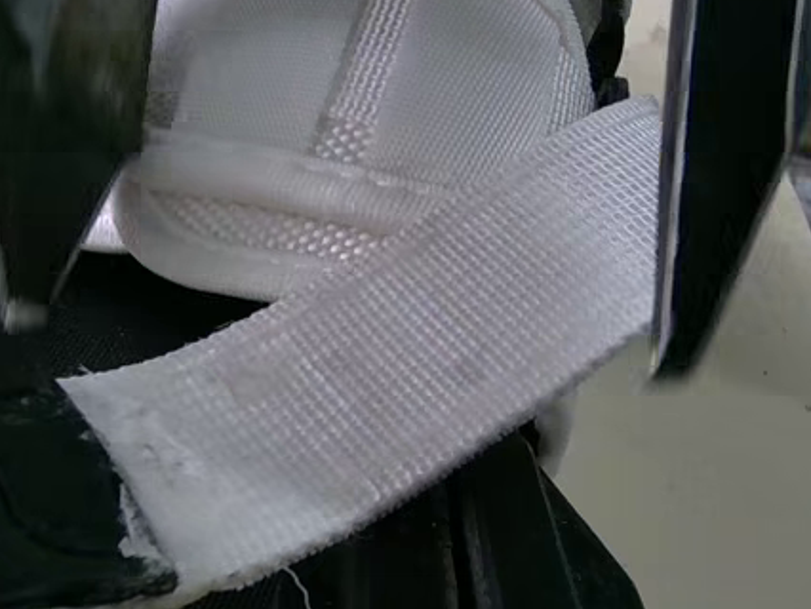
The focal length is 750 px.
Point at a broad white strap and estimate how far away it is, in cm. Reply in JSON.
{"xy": [267, 440], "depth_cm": 5.9}
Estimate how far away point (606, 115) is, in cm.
7.9
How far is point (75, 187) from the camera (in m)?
0.075
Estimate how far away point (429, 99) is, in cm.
8.7
